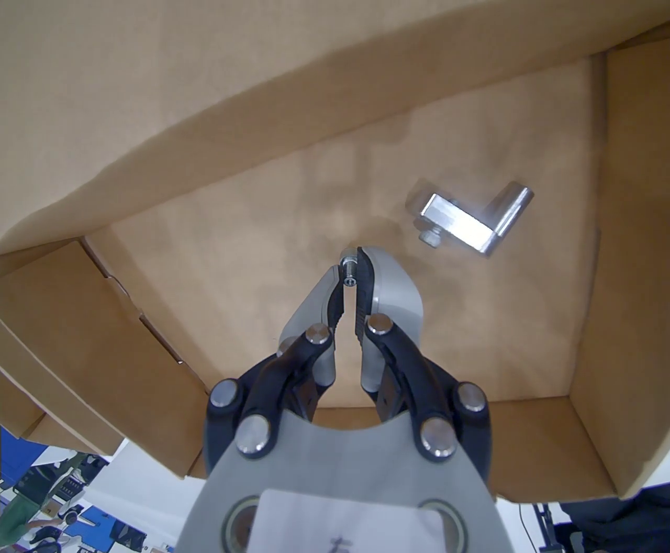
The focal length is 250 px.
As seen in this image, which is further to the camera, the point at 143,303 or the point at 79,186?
the point at 143,303

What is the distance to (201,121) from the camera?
0.06 m

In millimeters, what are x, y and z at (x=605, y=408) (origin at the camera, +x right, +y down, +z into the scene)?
(143, 79, 129)

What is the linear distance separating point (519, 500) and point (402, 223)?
6.76 inches

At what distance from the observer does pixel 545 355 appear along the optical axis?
155mm

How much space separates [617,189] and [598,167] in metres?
0.01

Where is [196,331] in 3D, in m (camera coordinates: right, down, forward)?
(-0.118, 0.053, 0.195)

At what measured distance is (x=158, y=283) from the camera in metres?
0.18

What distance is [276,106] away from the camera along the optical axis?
6.5 cm

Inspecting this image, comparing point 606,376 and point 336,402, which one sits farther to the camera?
point 336,402

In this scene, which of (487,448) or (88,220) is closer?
(487,448)

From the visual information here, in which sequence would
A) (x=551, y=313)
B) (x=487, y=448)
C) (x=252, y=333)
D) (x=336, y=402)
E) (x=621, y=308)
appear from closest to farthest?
1. (x=487, y=448)
2. (x=621, y=308)
3. (x=551, y=313)
4. (x=252, y=333)
5. (x=336, y=402)

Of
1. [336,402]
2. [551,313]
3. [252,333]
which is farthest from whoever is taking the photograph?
[336,402]

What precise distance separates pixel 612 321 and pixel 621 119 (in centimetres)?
9.1

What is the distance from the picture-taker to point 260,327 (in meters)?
0.18

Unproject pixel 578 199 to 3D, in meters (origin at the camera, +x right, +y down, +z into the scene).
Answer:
(0.105, -0.030, 0.109)

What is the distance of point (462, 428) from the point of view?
0.208 feet

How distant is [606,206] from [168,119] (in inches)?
6.55

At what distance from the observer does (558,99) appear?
94 millimetres

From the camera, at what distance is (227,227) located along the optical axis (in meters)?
0.14

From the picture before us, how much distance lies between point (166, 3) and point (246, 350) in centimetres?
19.7

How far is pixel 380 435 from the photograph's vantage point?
0.197ft

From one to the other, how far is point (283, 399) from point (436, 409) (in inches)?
1.62
